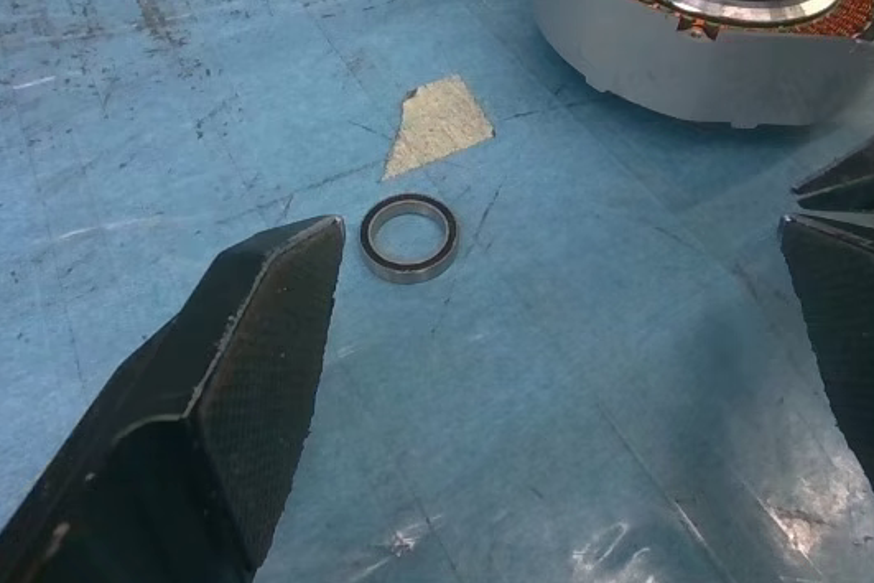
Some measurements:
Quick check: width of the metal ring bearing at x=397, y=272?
about 1.9 centimeters
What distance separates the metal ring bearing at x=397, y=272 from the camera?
about 12.4 centimeters
